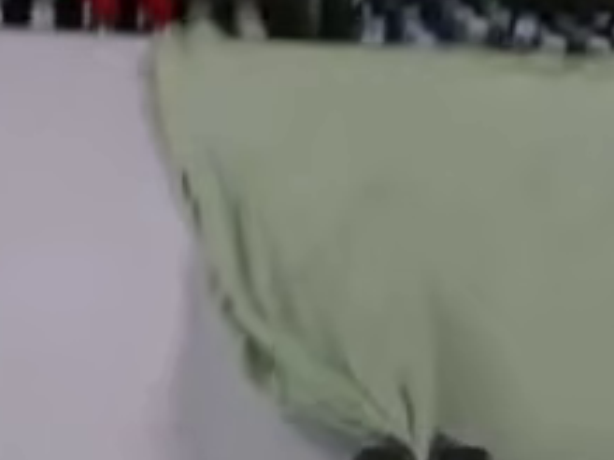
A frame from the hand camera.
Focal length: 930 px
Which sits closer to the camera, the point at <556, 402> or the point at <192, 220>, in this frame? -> the point at <556, 402>
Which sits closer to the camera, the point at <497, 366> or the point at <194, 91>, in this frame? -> the point at <497, 366>
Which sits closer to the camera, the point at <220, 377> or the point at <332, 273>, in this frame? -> the point at <220, 377>
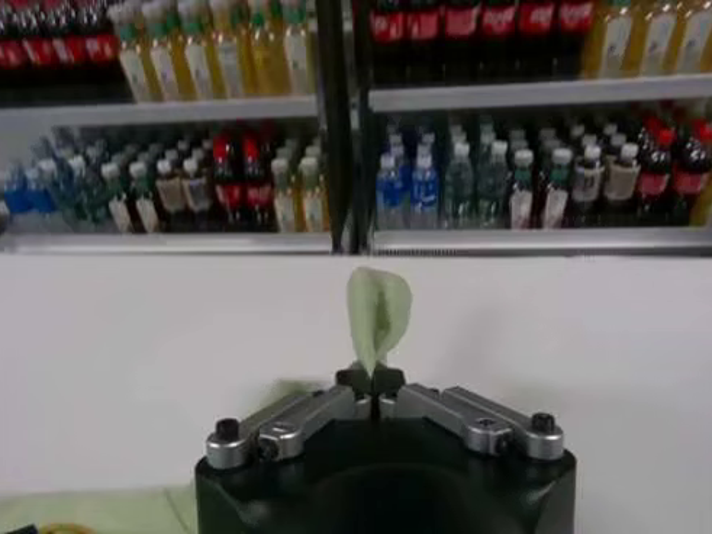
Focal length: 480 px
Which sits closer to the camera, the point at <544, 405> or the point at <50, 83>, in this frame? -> the point at <544, 405>
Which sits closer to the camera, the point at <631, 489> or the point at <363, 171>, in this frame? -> the point at <631, 489>
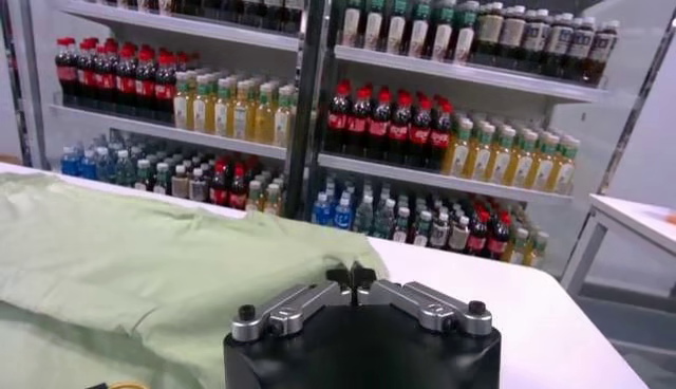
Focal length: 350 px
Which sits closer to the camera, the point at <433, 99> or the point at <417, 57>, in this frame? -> the point at <417, 57>
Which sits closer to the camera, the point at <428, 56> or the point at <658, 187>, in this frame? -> the point at <428, 56>
